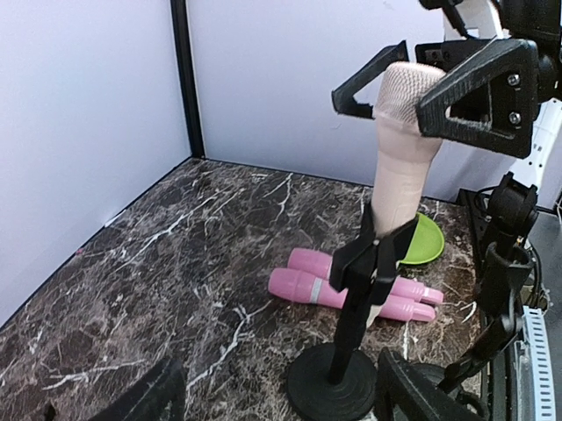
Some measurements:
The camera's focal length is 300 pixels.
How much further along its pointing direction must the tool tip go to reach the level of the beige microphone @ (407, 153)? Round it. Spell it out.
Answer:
nine centimetres
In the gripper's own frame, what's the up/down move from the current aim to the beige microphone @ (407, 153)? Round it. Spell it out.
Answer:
five centimetres up
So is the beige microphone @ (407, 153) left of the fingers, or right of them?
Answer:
right
